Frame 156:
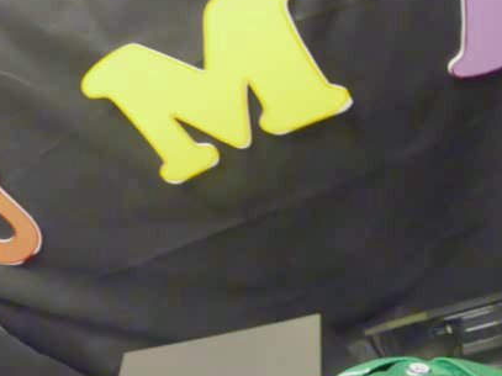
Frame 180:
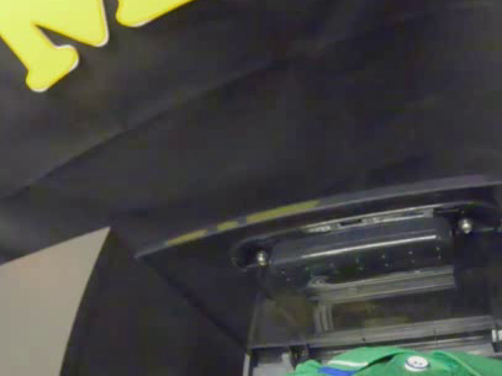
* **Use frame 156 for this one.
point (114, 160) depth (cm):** 71
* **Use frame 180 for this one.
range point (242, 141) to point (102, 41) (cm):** 33
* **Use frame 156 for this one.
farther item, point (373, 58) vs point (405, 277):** point (405, 277)
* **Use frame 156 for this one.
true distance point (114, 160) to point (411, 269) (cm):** 74
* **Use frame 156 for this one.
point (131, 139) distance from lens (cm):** 68
